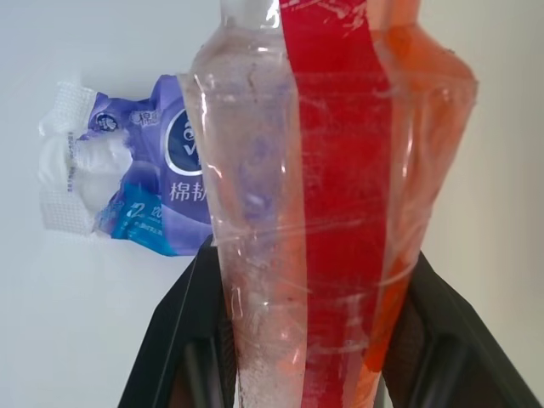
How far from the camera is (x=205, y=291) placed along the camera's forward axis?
0.067 m

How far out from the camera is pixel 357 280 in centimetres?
6.0

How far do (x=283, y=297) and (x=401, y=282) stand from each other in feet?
0.075

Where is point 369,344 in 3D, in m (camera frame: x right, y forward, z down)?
(0.020, 0.068, 0.028)

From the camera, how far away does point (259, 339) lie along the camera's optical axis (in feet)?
0.223

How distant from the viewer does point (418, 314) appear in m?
0.062

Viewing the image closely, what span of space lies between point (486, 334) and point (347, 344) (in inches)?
1.04

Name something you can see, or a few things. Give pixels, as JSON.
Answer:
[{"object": "bottle", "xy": [323, 213]}]

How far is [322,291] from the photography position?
0.199ft

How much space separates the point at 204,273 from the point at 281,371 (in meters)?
0.027

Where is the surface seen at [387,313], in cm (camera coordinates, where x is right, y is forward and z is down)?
(2.2, 6.5, 2.1)

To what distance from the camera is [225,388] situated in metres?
0.068

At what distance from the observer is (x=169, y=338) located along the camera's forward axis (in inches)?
2.36

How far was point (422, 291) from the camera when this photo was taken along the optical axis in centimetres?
6.5

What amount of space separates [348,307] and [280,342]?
0.016m
